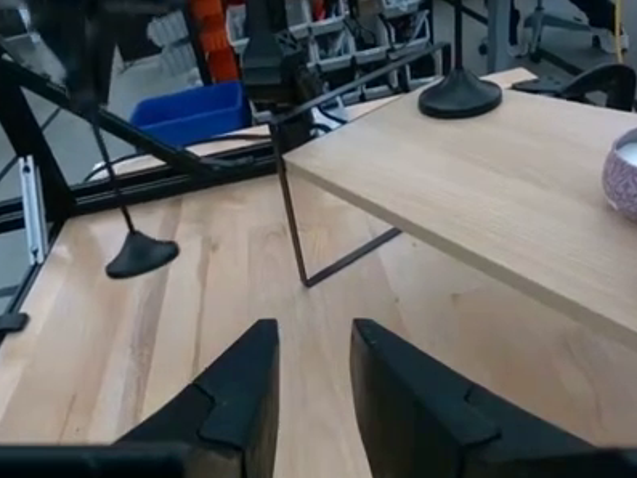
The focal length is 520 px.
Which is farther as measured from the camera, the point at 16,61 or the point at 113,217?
the point at 113,217

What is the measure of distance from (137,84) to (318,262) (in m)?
3.705

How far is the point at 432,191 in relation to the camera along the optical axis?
1.182 feet

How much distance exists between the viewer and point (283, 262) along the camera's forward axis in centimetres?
56.7

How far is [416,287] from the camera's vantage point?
0.503 m

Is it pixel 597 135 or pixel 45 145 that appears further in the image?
pixel 45 145

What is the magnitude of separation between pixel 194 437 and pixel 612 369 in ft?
1.360

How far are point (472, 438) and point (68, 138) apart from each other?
3.735 metres

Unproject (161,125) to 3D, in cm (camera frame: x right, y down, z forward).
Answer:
(-68.0, -48.6, 218.2)

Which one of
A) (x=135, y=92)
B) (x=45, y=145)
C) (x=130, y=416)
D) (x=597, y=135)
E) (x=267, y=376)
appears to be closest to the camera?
(x=267, y=376)

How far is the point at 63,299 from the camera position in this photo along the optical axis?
57.7cm

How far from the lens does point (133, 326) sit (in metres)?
0.519

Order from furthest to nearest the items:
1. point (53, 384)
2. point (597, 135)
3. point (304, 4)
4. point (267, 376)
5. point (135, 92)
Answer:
point (135, 92) → point (304, 4) → point (53, 384) → point (597, 135) → point (267, 376)

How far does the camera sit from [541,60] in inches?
119.02

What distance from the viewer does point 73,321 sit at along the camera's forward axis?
54.0 centimetres

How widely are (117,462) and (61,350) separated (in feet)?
1.785

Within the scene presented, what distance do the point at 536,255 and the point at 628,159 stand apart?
68 millimetres

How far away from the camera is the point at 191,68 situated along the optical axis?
2833 mm

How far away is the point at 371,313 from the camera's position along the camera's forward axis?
48.4 cm

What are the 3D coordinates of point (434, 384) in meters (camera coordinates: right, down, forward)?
(0.016, 0.021, 0.076)

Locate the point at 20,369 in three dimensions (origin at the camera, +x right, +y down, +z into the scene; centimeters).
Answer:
(-30.2, 13.2, 49.0)

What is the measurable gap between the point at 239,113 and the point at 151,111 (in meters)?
0.469

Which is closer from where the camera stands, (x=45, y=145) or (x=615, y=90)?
(x=45, y=145)
